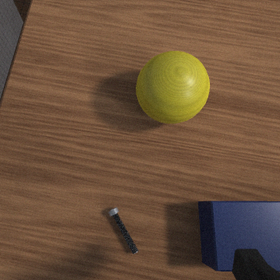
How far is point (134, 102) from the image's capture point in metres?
0.175

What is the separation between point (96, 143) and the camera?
166 mm

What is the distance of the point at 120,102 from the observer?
0.174 m

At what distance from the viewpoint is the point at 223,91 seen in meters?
0.183

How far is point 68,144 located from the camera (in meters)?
0.164

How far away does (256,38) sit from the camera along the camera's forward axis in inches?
7.65
